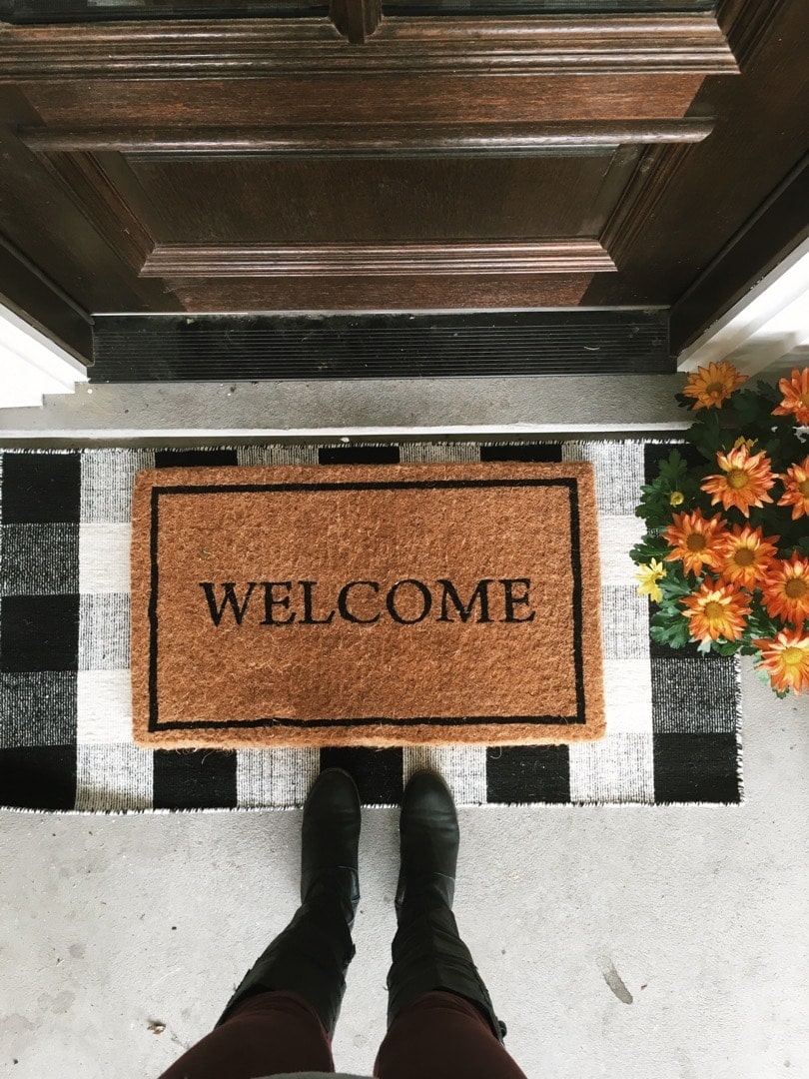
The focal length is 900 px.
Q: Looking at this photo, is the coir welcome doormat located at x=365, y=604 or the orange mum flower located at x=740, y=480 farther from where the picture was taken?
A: The coir welcome doormat.
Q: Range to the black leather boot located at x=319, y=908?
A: 4.2 ft.
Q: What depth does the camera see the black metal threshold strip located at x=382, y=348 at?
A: 4.6 ft.
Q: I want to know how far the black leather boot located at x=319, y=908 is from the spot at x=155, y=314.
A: 3.0 ft.
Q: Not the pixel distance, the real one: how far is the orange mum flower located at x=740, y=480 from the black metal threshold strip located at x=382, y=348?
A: 1.9 ft.
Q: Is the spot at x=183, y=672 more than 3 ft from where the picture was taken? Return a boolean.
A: True
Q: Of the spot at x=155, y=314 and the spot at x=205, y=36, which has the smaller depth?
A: The spot at x=205, y=36.
